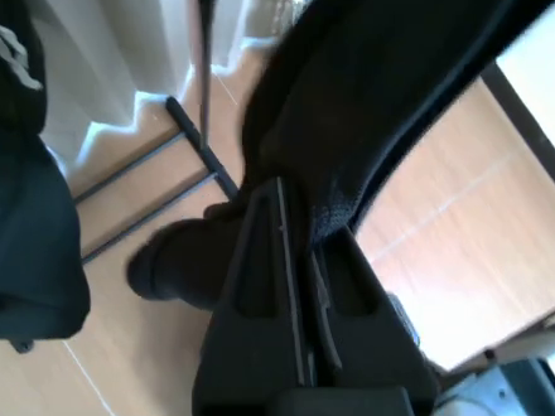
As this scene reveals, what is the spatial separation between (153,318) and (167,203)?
0.348 metres

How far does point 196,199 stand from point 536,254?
45.75 inches

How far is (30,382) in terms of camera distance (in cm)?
113.5

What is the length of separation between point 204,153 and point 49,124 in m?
0.451

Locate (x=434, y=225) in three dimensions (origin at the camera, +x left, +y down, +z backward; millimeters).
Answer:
(-524, 57, -1409)

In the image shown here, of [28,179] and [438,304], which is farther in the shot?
[438,304]

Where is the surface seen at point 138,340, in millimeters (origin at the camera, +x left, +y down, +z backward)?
(411, 392, -1201)

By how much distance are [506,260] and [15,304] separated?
1.444 meters

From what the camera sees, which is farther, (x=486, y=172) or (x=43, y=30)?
(x=486, y=172)

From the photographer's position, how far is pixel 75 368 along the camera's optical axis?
116.1 centimetres

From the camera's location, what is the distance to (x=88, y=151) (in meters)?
1.266

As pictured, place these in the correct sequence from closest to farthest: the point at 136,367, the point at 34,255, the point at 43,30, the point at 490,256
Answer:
1. the point at 34,255
2. the point at 43,30
3. the point at 136,367
4. the point at 490,256

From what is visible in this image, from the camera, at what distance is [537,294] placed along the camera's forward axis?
141.4 cm

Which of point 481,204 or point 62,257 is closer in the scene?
point 62,257

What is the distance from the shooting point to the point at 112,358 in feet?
3.876

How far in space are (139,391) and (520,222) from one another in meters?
1.354

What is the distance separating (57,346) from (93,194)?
454mm

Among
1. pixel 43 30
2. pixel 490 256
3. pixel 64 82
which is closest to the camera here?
pixel 43 30

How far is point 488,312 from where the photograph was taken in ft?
4.507

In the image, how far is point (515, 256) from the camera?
143.0 cm

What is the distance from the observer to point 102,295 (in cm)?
120.8

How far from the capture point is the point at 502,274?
1.409m

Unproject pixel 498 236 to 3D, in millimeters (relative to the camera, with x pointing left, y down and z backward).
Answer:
(-751, 96, -1436)
